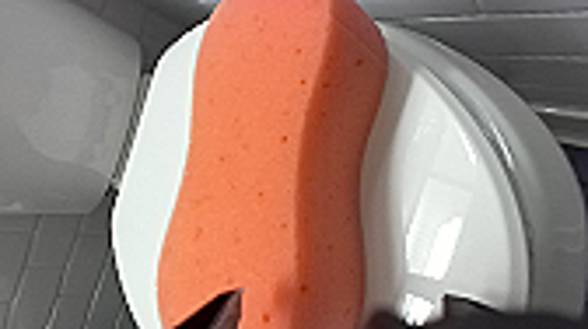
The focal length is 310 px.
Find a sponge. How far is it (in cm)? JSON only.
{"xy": [271, 166], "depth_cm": 15.2}
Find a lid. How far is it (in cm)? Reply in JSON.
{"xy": [439, 201], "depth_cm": 15.6}
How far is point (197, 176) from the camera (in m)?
0.191
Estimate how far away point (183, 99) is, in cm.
36.2
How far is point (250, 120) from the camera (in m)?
0.168
